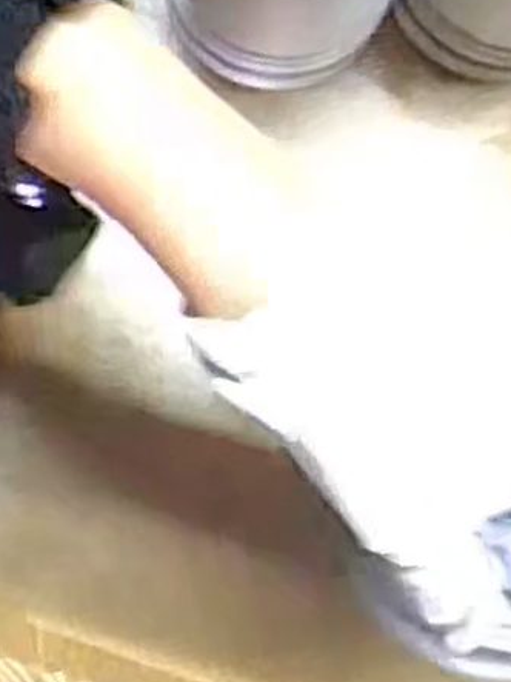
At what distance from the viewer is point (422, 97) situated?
0.483 metres

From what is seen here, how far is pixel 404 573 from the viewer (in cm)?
33.4

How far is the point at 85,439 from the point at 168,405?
0.113 feet

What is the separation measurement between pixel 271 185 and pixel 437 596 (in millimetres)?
130

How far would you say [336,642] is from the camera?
45.3 cm

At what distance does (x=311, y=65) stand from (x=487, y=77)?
0.075 meters

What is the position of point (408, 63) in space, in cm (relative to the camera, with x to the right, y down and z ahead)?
(6.1, -11.2, 48.4)

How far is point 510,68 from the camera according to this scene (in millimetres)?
485

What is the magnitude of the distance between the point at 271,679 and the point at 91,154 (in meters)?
0.246

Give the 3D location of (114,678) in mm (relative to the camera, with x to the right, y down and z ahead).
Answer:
(-52, 122, 438)

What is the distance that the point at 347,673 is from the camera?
1.478 ft

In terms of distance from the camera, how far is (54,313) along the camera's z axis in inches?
17.61

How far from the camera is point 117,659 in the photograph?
440mm

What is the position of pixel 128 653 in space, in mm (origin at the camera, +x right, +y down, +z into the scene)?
(-47, 114, 441)

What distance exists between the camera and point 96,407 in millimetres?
455

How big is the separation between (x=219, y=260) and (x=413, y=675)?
9.52 inches

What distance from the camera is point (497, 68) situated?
1.590 feet
